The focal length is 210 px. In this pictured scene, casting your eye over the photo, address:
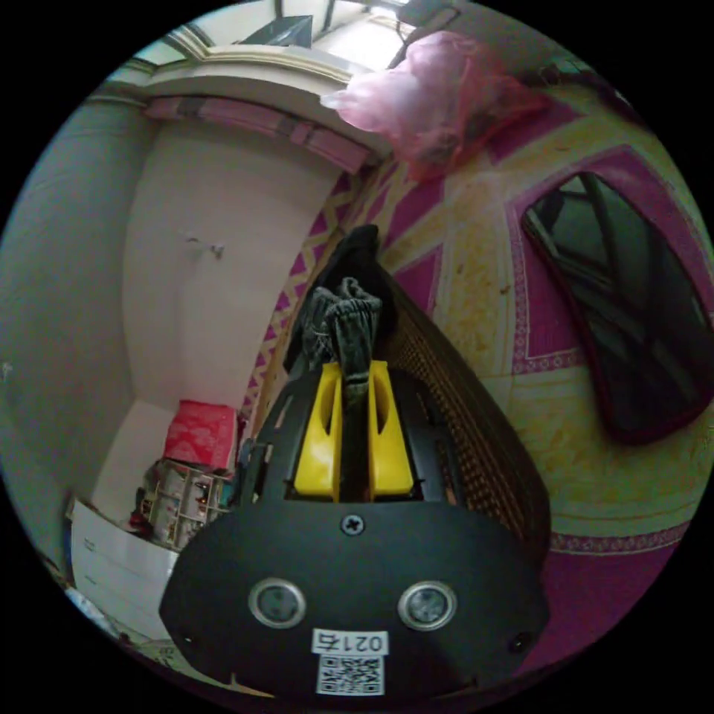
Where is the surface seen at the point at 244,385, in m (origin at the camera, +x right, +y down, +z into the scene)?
(-1.500, 0.317, 2.544)

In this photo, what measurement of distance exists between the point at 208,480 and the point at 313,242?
10.515 ft

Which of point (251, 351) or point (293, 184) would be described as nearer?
point (293, 184)

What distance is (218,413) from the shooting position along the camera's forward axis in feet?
8.626

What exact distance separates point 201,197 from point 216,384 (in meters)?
2.225

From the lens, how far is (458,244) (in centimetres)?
26.4

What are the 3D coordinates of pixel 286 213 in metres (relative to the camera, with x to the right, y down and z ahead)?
(-0.615, -1.259, 1.494)

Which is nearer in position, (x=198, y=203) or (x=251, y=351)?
(x=198, y=203)

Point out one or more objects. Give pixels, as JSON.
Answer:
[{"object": "dark gray jeans", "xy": [343, 320]}]

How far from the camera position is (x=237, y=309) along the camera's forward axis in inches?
76.93

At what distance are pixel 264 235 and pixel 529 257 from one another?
6.606ft

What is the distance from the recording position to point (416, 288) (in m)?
0.320

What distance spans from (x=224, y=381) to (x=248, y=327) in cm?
91.8

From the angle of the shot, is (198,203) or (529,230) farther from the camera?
(198,203)

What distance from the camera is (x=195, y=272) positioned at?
1.624 metres

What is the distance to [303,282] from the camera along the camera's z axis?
6.228ft

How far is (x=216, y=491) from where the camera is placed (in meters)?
2.192

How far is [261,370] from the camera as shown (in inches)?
95.65
